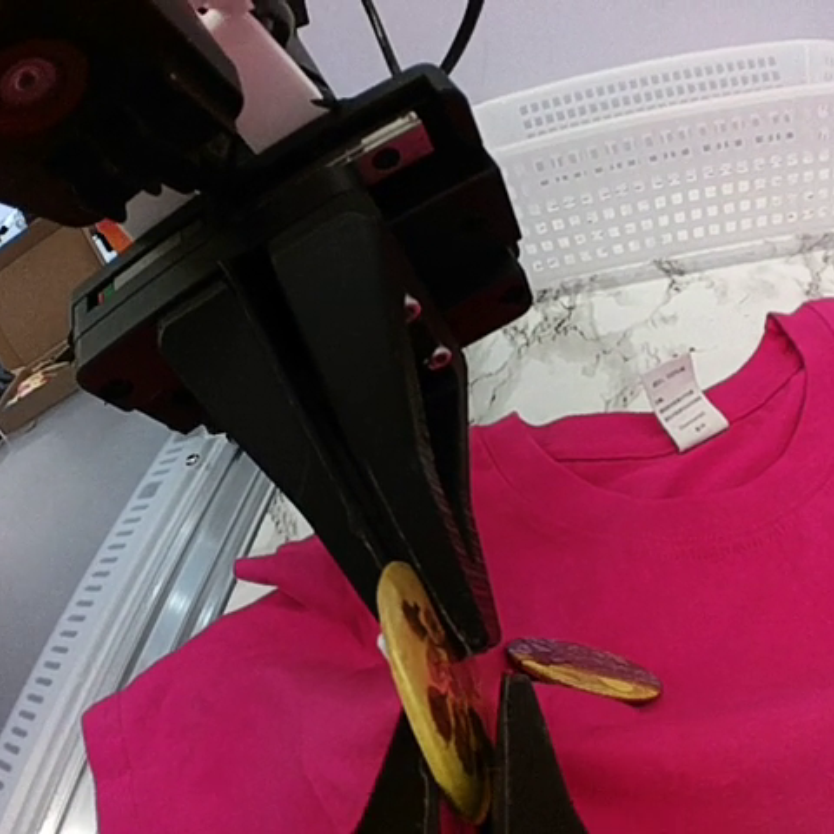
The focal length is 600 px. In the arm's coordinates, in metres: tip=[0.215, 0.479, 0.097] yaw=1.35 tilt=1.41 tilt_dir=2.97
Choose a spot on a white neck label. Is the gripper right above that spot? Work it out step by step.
White neck label: at (685, 400)
Where the gripper would land: (547, 828)
Offset right in the picture ≈ 0.084 m
Offset up in the picture ≈ 0.150 m
Picture right, in the arm's axes = (cos(yaw), sin(yaw)) = (cos(1.35), sin(1.35)) = (0.219, 0.976)
Picture up, in the arm's axes = (-sin(yaw), cos(yaw)) = (-0.976, 0.219)
Move = offset right · picture right + offset up · picture up = 0.084 · (0.219, 0.976) + 0.150 · (-0.976, 0.219) = (-0.128, 0.115) m
Target = tip + move = (0.215, 0.479) + (-0.128, 0.115) = (0.087, 0.594) m
Distance to move = √((-0.128)² + 0.115²) = 0.172 m
Lined up (within 0.02 m)? 0.172 ≥ 0.02, so no
